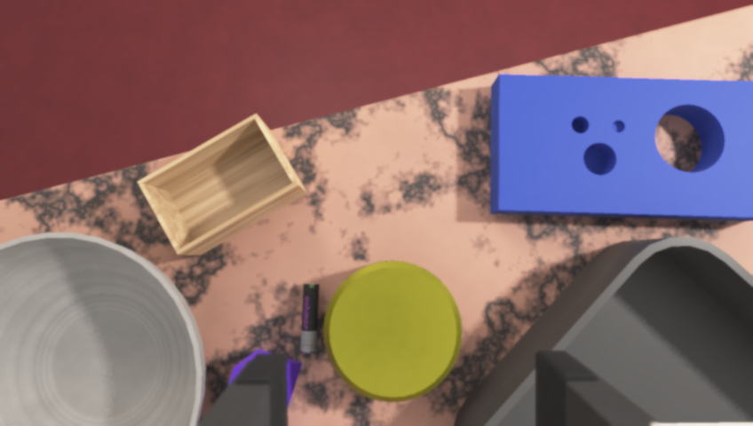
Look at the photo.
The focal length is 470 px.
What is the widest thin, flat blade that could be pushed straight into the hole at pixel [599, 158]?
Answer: 0.022 m
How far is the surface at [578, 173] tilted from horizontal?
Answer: 0 degrees
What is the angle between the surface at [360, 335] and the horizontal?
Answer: 0 degrees
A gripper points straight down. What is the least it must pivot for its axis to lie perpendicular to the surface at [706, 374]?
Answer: 0 degrees
